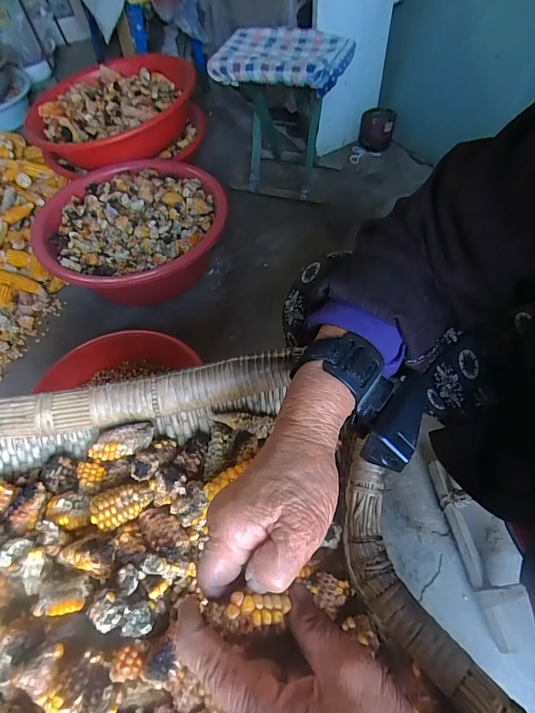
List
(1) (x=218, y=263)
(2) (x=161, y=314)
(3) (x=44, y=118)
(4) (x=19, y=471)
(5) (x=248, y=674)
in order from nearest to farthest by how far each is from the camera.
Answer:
(5) (x=248, y=674) → (4) (x=19, y=471) → (2) (x=161, y=314) → (1) (x=218, y=263) → (3) (x=44, y=118)

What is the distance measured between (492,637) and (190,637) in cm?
60.9

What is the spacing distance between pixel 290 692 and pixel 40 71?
2.352 m

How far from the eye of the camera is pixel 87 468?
355 millimetres

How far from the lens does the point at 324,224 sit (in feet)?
3.608

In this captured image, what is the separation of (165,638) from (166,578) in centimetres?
4.0

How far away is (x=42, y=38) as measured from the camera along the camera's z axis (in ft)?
5.444

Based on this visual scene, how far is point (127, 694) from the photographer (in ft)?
0.945

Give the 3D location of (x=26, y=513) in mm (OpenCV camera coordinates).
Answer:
(-208, 136, 336)

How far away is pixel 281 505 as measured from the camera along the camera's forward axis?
20.1cm

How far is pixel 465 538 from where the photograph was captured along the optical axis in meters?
0.629

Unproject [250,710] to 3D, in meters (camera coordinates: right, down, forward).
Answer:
(-0.007, 0.147, 0.162)

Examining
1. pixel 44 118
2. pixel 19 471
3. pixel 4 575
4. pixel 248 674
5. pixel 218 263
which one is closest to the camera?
pixel 248 674

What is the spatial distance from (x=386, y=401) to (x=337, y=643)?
14.3 centimetres

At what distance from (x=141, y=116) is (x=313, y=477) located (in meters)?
1.256

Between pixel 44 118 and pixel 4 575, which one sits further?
pixel 44 118

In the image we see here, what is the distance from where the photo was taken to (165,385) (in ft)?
1.210

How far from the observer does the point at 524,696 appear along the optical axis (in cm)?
54.0

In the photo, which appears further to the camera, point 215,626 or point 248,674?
point 215,626

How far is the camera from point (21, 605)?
0.306 m

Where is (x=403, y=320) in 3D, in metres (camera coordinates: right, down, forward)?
(0.091, -0.024, 0.261)

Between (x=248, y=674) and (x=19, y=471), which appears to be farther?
(x=19, y=471)

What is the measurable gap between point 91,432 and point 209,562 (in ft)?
0.749
